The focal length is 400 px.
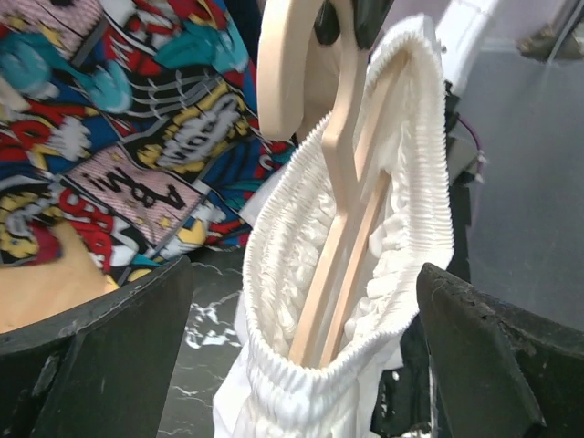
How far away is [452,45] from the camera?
17.18 inches

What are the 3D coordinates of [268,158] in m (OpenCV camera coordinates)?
(-0.030, -0.080, 0.524)

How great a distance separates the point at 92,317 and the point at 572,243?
589 mm

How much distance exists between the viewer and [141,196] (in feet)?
1.69

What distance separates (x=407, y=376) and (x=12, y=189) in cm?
57.1

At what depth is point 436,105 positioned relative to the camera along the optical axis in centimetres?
23.1

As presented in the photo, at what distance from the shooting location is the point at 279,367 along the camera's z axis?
15.1cm

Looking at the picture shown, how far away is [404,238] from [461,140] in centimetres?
44.3

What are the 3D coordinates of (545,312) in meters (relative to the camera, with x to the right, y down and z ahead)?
(0.310, 0.115, 0.464)

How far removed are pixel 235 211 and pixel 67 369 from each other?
47.8 centimetres

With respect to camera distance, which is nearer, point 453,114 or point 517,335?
point 517,335

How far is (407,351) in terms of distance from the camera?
18.00 inches

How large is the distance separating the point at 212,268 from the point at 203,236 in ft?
0.15

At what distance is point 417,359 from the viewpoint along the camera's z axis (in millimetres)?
451

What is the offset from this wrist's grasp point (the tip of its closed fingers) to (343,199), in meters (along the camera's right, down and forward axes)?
(0.020, -0.028, 0.034)

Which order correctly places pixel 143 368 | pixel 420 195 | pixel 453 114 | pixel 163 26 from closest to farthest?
pixel 143 368
pixel 420 195
pixel 163 26
pixel 453 114

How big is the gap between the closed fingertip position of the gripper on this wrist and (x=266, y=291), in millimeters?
41

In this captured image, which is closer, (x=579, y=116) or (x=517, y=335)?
(x=517, y=335)

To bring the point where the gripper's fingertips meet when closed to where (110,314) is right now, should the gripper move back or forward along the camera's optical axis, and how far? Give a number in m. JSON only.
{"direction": "back", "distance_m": 0.056}

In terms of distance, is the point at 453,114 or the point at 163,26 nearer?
the point at 163,26

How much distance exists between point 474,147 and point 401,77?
1.353 ft

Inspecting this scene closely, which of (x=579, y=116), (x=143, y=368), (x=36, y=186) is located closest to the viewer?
(x=143, y=368)

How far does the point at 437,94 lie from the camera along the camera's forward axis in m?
0.23

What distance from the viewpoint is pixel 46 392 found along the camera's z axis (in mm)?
69

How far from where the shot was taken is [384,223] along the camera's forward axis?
227 millimetres

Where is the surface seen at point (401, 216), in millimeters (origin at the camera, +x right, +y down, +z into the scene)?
(63, -1, 224)

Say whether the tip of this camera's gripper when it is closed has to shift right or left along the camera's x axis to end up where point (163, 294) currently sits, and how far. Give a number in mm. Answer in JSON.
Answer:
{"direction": "left", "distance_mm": 43}
